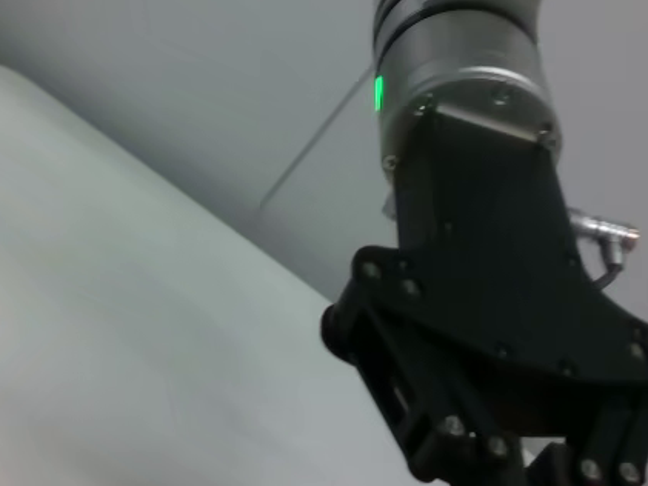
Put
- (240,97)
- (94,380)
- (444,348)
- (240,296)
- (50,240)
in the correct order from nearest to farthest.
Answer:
1. (444,348)
2. (94,380)
3. (50,240)
4. (240,296)
5. (240,97)

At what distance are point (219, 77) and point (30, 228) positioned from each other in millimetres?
257

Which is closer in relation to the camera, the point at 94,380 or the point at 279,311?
the point at 94,380

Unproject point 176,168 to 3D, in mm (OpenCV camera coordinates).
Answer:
(-119, -60, 743)

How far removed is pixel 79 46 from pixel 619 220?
0.44 metres

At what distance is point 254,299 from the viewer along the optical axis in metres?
0.64

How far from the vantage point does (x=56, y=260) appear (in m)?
0.50

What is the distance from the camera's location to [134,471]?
404 mm

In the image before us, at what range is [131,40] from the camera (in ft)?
2.31

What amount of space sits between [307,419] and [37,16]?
0.38 m

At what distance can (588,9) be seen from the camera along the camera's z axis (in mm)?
690

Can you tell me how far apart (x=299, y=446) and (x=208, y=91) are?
12.37 inches

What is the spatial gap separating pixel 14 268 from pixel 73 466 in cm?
12.7

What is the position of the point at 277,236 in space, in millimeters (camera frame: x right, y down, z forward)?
(-38, -6, 770)

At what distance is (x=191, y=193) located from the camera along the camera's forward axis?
75.6 centimetres

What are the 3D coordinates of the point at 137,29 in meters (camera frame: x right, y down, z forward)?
(-0.142, -0.163, 0.701)

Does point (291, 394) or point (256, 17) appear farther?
point (256, 17)

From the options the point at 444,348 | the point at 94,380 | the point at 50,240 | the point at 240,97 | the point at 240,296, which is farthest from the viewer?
the point at 240,97

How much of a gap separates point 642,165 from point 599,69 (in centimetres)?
8.2

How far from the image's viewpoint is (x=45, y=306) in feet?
1.49

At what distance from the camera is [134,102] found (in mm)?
722

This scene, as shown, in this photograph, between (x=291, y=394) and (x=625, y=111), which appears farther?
(x=625, y=111)

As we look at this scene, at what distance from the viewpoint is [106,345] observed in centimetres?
46.5
